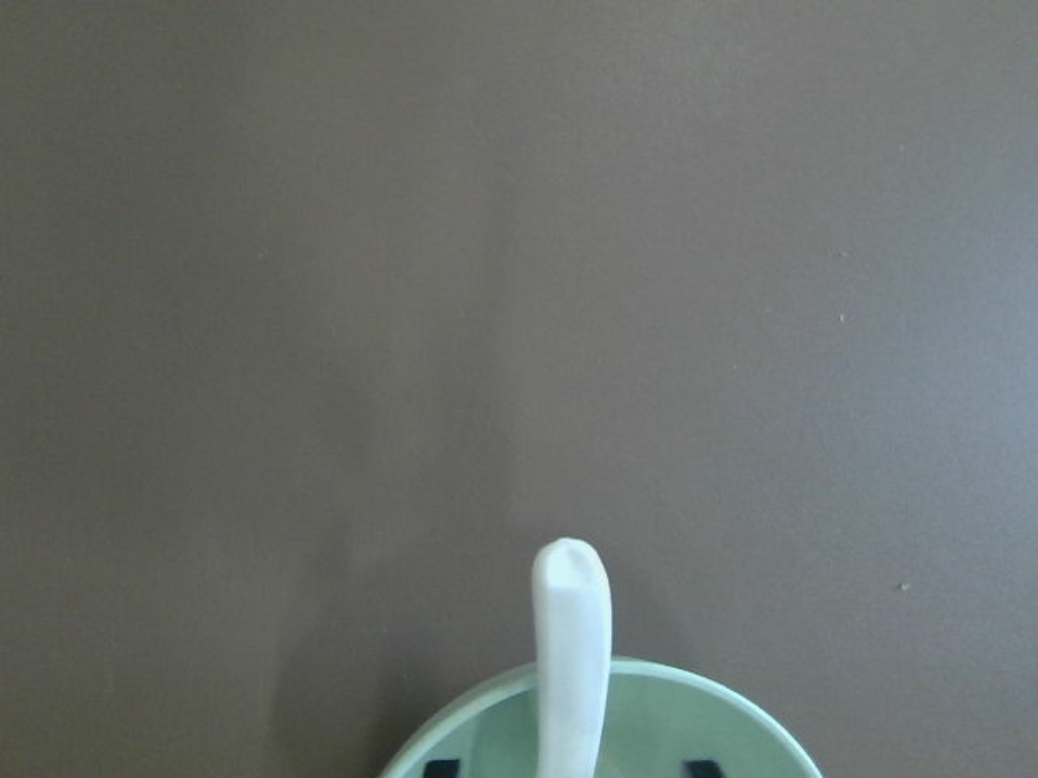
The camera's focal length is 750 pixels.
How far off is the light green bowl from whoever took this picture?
22.0cm
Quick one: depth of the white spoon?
22.9cm
